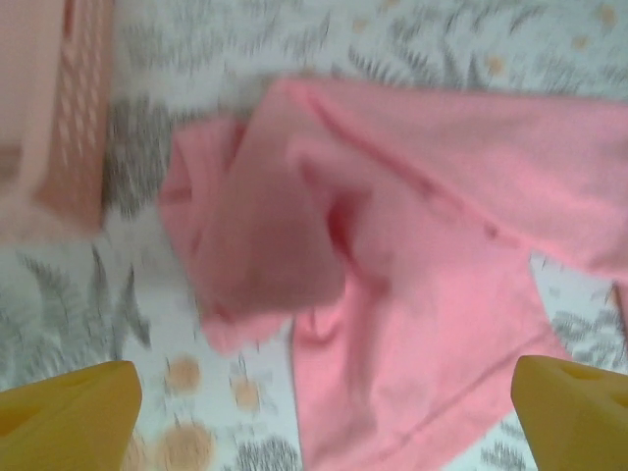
In camera coordinates, the surface at (364, 320) has a depth of 226 millimeters.
From the lens, the surface at (108, 304) is about 224 millimeters away.
The camera is separated from the surface at (367, 375) by 220 millimeters.
Relative to the camera, the surface at (399, 305) sits at a depth of 222 millimeters.
The surface at (108, 304) lies at a distance from the surface at (367, 375) of about 158 millimeters.
The depth of the surface at (213, 342) is 220 millimeters.
